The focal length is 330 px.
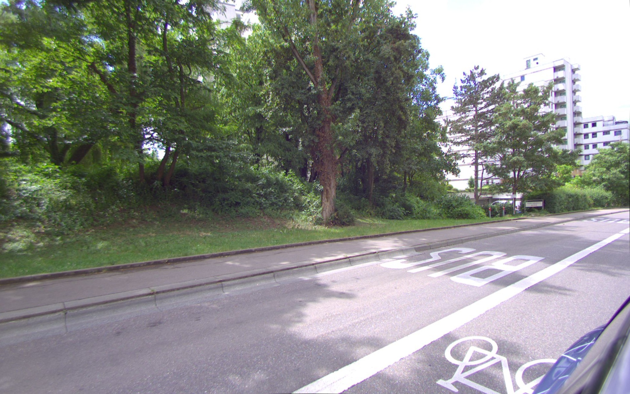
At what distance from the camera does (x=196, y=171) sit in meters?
15.5

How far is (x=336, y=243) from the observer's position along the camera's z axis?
894cm

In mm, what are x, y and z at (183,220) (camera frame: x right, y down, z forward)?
(-4528, 948, 11605)

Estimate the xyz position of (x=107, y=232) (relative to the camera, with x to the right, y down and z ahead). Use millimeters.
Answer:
(-6063, 1124, 9730)

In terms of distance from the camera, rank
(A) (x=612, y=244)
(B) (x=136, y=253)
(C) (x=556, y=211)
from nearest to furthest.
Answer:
(B) (x=136, y=253) → (A) (x=612, y=244) → (C) (x=556, y=211)

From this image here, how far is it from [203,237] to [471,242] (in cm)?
825

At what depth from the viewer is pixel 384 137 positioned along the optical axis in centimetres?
1439

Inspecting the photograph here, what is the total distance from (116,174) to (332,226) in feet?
29.2

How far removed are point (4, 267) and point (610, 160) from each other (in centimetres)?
5318

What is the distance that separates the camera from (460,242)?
10240mm

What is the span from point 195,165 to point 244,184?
286cm

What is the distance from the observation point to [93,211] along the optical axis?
10557 mm

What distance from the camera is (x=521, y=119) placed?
2202 centimetres

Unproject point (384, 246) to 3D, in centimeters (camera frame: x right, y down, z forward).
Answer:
(191, 134, 848)

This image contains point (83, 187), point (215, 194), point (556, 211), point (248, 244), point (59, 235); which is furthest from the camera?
point (556, 211)

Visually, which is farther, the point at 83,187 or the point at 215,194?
the point at 215,194

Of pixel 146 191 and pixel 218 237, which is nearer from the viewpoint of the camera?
pixel 218 237

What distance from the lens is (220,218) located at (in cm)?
1247

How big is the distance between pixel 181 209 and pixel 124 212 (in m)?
2.00

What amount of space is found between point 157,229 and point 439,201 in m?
18.2

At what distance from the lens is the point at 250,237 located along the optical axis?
31.5 feet

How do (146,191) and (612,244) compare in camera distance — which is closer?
(612,244)

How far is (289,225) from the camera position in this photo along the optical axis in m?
13.0
